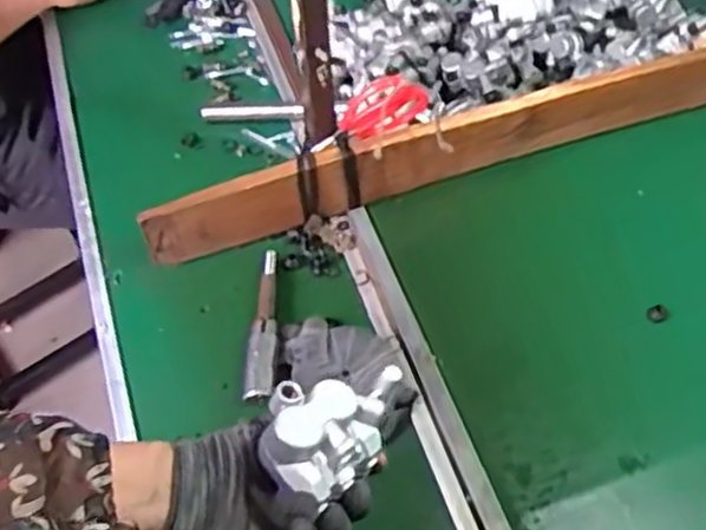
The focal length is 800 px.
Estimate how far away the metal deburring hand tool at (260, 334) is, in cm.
80.8
